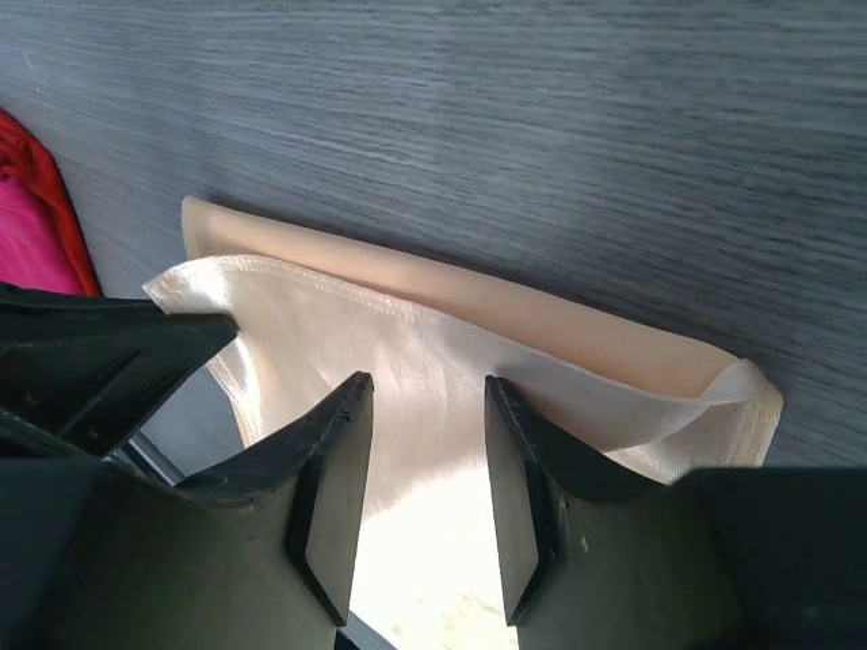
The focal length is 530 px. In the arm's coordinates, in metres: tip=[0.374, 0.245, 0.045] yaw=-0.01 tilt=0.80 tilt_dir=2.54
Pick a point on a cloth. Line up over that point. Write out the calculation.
Cloth: pixel (323, 305)
Where the gripper would land: (469, 361)
Gap right in the picture ≈ -0.067 m
Gap up in the picture ≈ -0.001 m
Picture right, in the arm's axes = (cos(yaw), sin(yaw)) = (cos(-0.01), sin(-0.01)) = (1.000, -0.010)
Picture up, in the arm's axes = (-sin(yaw), cos(yaw)) = (0.010, 1.000)
Move = gap right · picture right + gap up · picture up = -0.067 · (1.000, -0.010) + (-0.001) · (0.010, 1.000) = (-0.067, 0.000) m
Goal = tip + move = (0.374, 0.245) + (-0.067, 0.000) = (0.307, 0.245) m
Distance to move = √((-0.067)² + 0.000²) = 0.067 m
Lined up already (within 0.02 m)? 0.067 ≥ 0.02, so no
